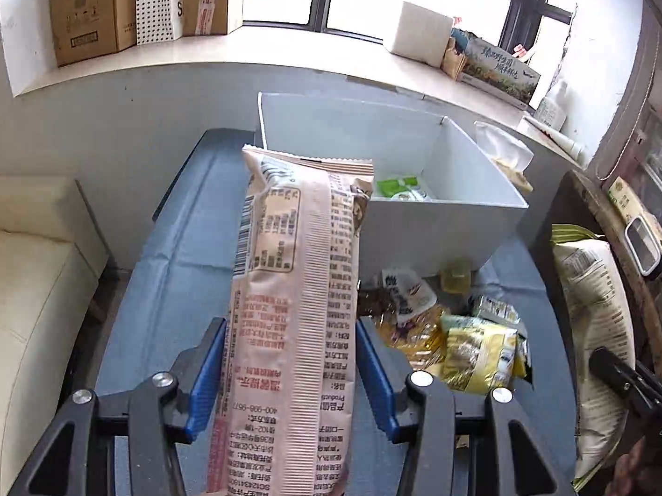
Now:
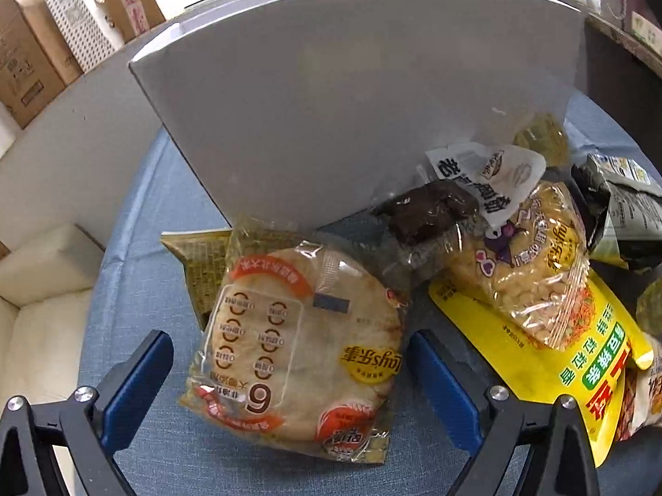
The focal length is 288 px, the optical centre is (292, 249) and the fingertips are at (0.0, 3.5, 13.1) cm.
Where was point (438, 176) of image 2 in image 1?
[383, 285]
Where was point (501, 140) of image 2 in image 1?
[429, 270]
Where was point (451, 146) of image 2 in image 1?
[397, 269]
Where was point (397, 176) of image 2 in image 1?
[362, 278]
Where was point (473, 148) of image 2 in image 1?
[409, 273]
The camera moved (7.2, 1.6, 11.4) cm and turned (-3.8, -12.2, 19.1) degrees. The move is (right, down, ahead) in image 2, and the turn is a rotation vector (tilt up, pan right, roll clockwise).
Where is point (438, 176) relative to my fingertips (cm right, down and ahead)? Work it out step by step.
Match in image 1: (383, 285)
Lens distortion: too large to triangulate
Depth by eye ≈ 13.7 cm
Right of the camera ≈ 7.9 cm
Down from the camera ≈ -3.9 cm
Offset = (right, down, depth) − fingertips = (7.9, -3.9, 13.7) − (0.0, 3.5, 13.1) = (7.9, -7.4, 0.6) cm
Is that point where the fingertips would close? no
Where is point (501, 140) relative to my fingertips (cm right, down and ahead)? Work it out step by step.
Match in image 1: (429, 270)
Lens distortion: too large to triangulate
Depth by eye ≈ 14.4 cm
Right of the camera ≈ 14.0 cm
Down from the camera ≈ -7.3 cm
Offset = (right, down, depth) − fingertips = (14.0, -7.3, 14.4) − (0.0, 3.5, 13.1) = (14.0, -10.8, 1.3) cm
Is that point where the fingertips would close? no
